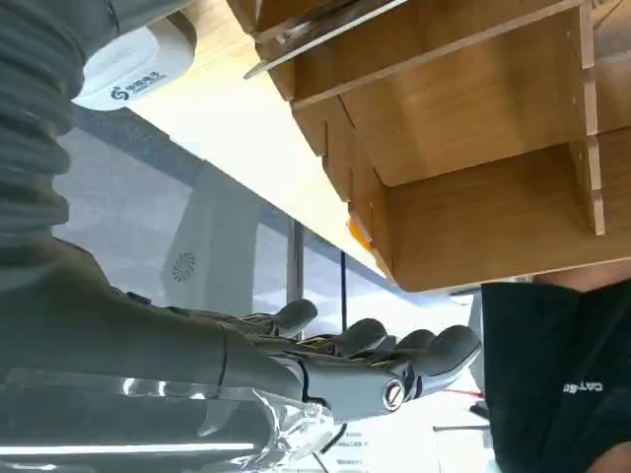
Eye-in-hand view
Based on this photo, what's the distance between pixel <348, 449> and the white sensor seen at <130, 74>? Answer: 528.0 centimetres
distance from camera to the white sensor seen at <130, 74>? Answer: 22.9 centimetres
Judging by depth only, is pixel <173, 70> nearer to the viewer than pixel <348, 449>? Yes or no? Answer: yes
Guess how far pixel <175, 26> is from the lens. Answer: 22.0 centimetres
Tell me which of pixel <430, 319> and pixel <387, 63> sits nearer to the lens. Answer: pixel <387, 63>
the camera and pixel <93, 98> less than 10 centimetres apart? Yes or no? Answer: no
